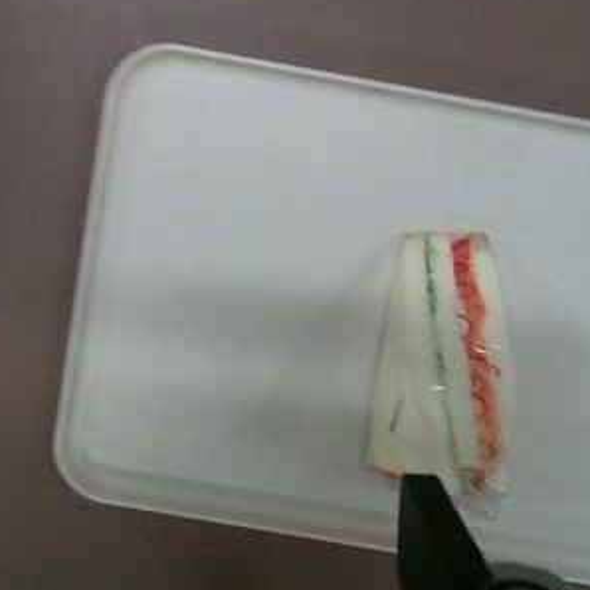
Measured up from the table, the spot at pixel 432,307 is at 0.024m.
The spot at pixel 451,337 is 0.030m above the table.
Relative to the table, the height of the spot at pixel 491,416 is 0.037m.
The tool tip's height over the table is 0.271m.
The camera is 0.425m above the table.
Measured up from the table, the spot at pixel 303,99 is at 0.000m.
